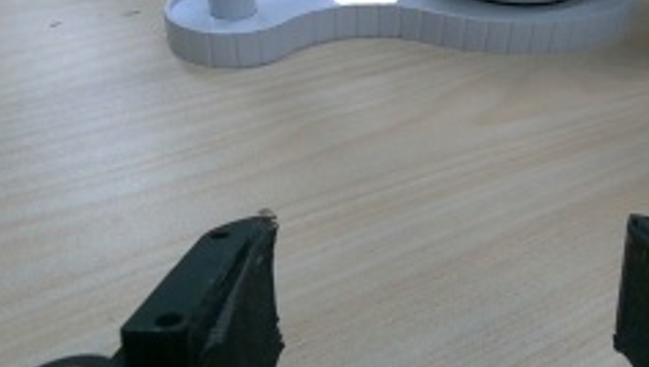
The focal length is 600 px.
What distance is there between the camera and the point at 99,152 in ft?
0.723

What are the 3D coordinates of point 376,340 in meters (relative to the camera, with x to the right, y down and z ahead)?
(0.013, 0.040, 0.147)

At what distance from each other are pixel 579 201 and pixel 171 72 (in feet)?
0.582

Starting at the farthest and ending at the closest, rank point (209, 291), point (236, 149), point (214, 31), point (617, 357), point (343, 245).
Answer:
point (214, 31) → point (236, 149) → point (343, 245) → point (617, 357) → point (209, 291)

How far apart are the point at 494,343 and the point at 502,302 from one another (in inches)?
0.57

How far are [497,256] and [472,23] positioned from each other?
5.19 inches

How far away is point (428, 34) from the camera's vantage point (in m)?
0.271

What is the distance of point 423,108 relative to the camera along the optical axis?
0.238m

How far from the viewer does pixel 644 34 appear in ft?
0.966

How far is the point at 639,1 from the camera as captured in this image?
0.332 m

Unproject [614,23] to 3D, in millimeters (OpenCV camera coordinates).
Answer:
(144, -80, 282)

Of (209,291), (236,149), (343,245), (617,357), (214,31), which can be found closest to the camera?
(209,291)

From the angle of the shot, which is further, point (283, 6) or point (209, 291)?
point (283, 6)

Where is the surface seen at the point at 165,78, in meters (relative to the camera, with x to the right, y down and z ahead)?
(-0.066, -0.044, 0.264)

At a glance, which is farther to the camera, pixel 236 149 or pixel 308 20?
pixel 308 20

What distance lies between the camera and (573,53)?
274 mm

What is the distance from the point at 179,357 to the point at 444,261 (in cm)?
11.4

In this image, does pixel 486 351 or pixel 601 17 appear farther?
pixel 601 17

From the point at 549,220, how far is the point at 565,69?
112 millimetres

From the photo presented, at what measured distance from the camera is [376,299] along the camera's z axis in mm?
158

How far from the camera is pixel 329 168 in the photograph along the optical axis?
20.7 cm

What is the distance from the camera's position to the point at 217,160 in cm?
21.4

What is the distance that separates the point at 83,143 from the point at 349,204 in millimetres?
101
